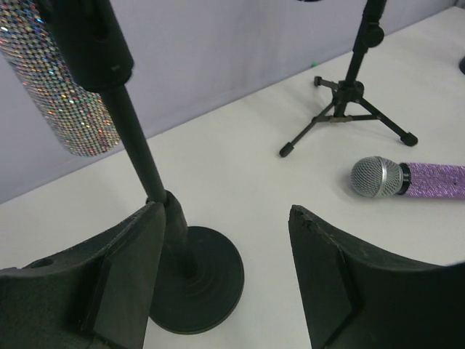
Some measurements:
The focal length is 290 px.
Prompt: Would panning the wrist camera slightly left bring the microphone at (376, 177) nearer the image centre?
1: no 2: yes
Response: 1

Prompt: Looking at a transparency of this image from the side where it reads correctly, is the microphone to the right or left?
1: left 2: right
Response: 2

